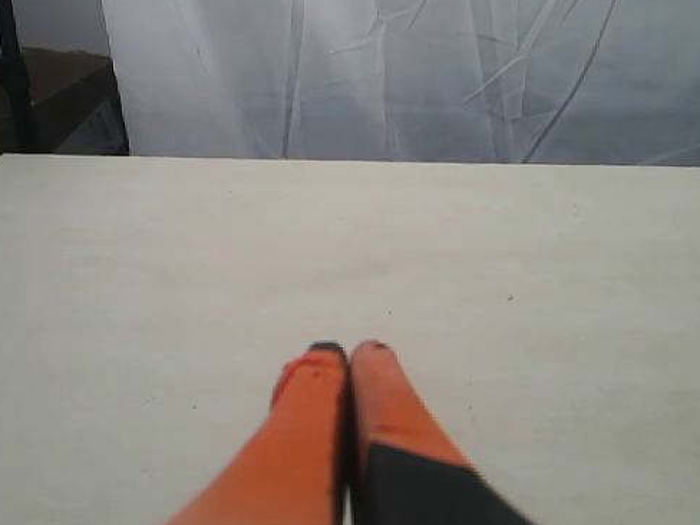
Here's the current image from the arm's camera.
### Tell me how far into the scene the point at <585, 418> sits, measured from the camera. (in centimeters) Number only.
40.2

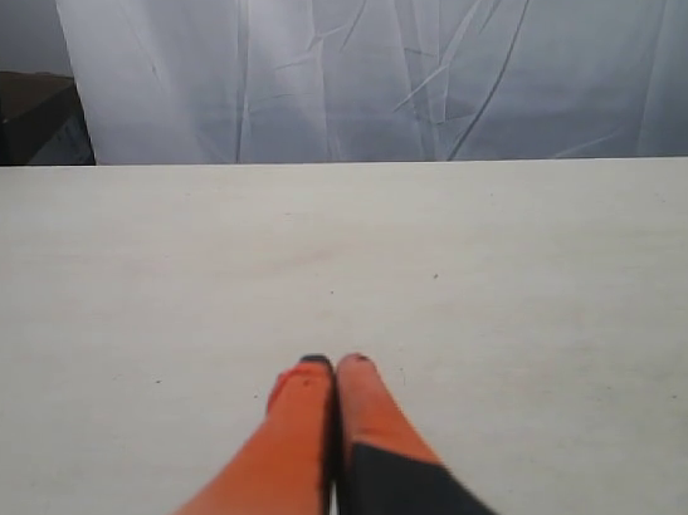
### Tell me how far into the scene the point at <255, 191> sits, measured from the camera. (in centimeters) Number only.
63.2

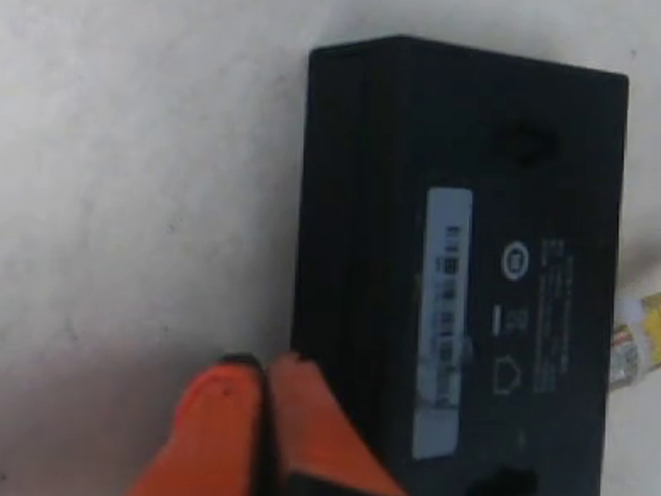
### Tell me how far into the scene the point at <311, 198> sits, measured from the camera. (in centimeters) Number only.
13.2

